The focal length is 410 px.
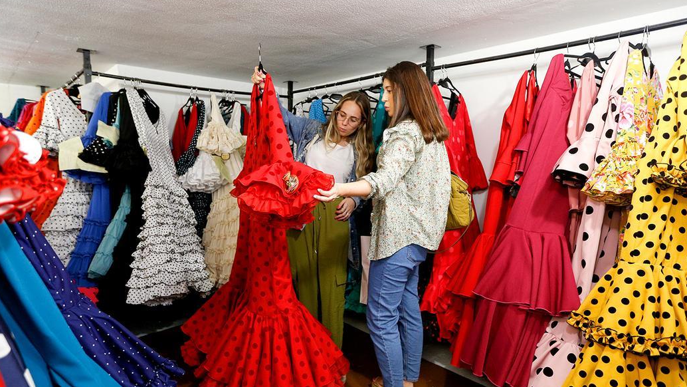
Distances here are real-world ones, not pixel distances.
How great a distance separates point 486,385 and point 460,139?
1.35 meters

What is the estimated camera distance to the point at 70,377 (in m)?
0.75

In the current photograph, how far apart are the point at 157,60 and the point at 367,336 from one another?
2.38 m

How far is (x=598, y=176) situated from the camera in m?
1.59

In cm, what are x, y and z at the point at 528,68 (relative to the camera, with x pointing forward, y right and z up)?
(234, 104, 70)

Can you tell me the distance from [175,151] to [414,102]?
2.02m

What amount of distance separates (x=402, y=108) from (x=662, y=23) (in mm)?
1118

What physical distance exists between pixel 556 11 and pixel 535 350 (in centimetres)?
153

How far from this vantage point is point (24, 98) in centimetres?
312

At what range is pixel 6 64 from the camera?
2744 millimetres

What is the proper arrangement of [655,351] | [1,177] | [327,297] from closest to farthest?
[1,177]
[655,351]
[327,297]

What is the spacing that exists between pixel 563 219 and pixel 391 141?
33.7 inches

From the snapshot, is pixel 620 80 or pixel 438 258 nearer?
pixel 620 80

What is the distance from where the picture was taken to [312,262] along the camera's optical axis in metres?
2.20

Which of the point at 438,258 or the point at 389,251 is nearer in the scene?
the point at 389,251

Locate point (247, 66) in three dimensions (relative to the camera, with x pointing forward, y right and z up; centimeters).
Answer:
(301, -70, 92)

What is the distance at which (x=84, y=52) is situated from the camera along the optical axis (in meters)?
2.59

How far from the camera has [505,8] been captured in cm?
188

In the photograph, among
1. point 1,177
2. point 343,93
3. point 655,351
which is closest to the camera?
point 1,177

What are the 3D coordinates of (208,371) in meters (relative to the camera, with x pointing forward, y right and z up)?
(1.74, -0.59, -0.77)

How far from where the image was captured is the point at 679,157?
4.44 ft

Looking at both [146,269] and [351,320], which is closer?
[146,269]

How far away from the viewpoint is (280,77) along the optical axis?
3428mm
